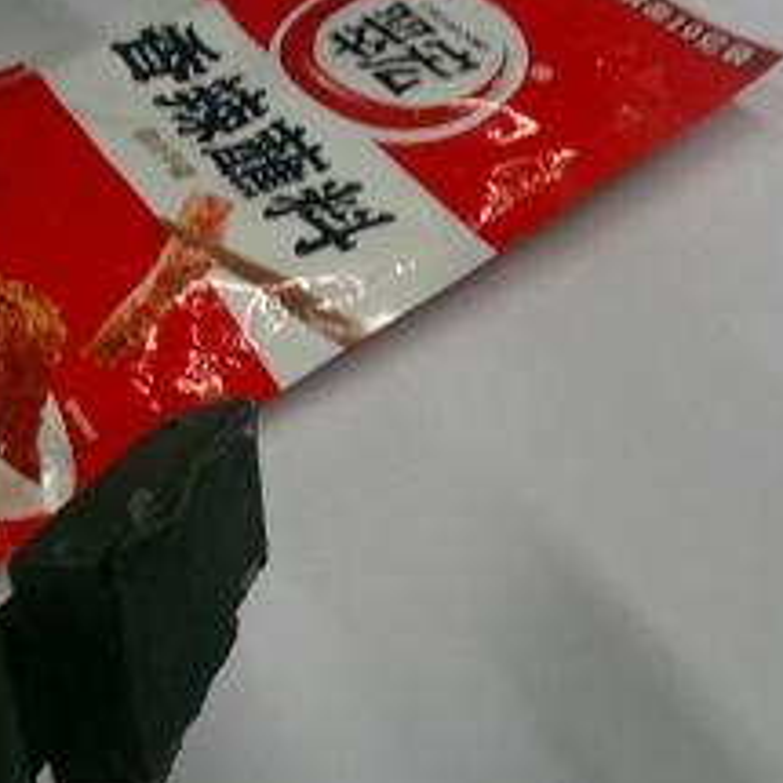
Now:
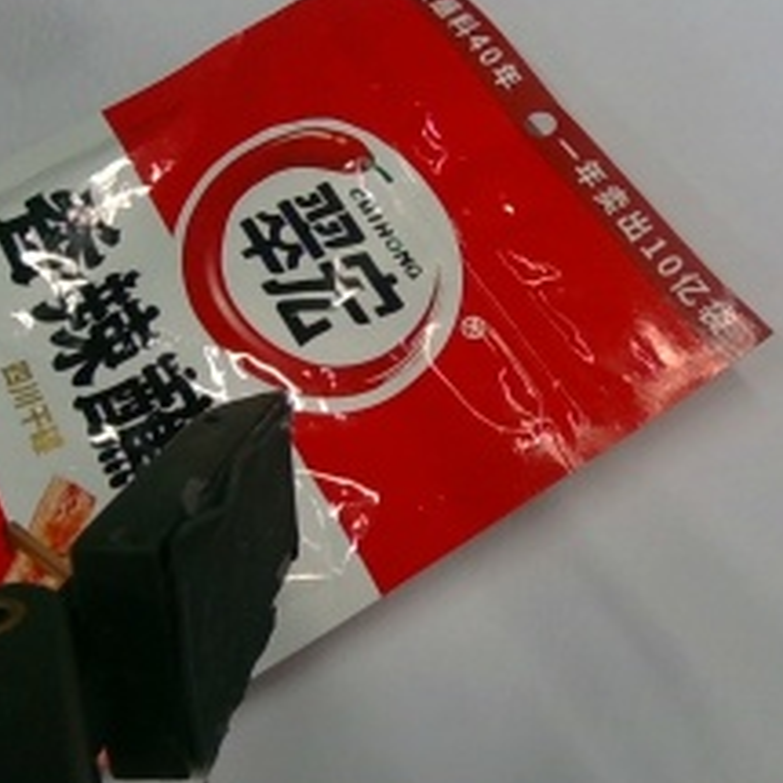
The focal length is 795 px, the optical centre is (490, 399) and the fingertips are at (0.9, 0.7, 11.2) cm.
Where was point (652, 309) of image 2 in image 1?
[680, 58]
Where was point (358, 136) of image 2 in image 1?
out of view
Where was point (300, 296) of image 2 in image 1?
[391, 67]
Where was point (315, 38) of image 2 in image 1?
out of view
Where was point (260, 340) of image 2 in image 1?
[360, 98]
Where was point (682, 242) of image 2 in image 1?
[698, 15]
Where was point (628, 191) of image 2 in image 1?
out of view
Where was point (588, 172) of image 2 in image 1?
out of view
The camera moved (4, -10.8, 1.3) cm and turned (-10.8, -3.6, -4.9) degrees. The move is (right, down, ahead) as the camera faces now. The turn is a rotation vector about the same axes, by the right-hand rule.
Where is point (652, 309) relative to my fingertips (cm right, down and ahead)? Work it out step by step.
In image 1: (680, 58)
Lens distortion: small
Corrected for the turn = (680, 58) rotated by (10.8, 3.6, 4.9) degrees = (797, -124)
Disparity in y = -124 - 309 = -433 px
Pixels from centre = -124 - 399 = -523 px
Depth = (focal length × move down - pixels from centre × move ahead) / disparity = (795 × (-10.8) - (-523) × 1.3) / (-433) = (-8586 - (-679.9)) / (-433) = -7906.1 / (-433) = 18.3 cm
Right of the camera = (x - centre x) × depth / focal length = (652 - 490) × 18.3 / 795 = 3.7 cm
Down from the camera = (y - centre y) × depth / focal length = (309 - 399) × 18.3 / 795 = -2.1 cm
From the fingertips = (right, down, depth) - fingertips = (3.7, -2.1, 18.3) - (0.9, 0.7, 11.2) = (2.8, -2.8, 7.1) cm
Between the fingers? no
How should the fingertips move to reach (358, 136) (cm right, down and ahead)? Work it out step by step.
In image 1: out of view, so can't triangulate
Estimated depth ≈ 20.3 cm
Right of the camera = (x - centre x) × depth / focal length = (358 - 490) × 20.3 / 795 = -3.4 cm
Down from the camera = (y - centre y) × depth / focal length = (136 - 399) × 20.3 / 795 = -6.7 cm
From the fingertips = (right, down, depth) - fingertips = (-3.4, -6.7, 20.3) - (0.9, 0.7, 11.2) = (-4.3, -7.4, 9.1) cm
Between the fingers? no
